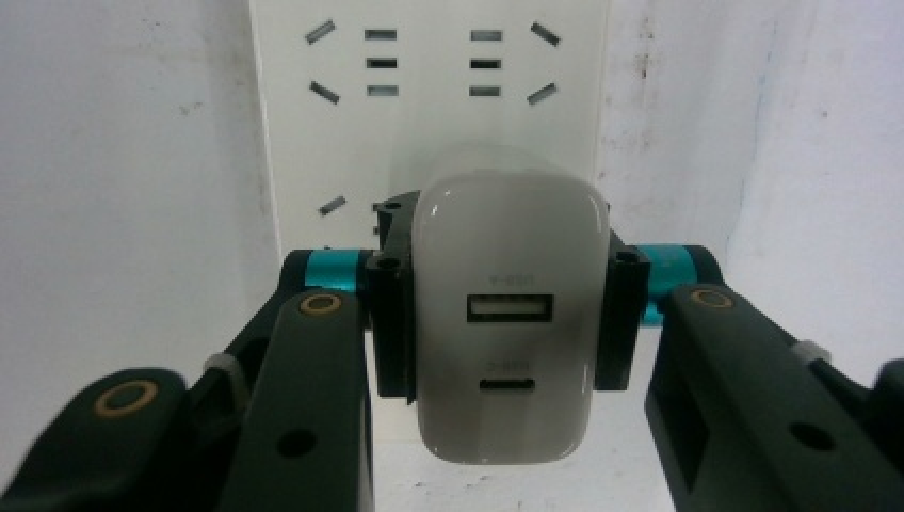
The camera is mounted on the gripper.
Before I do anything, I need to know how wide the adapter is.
32 mm
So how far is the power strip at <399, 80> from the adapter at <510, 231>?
58 mm
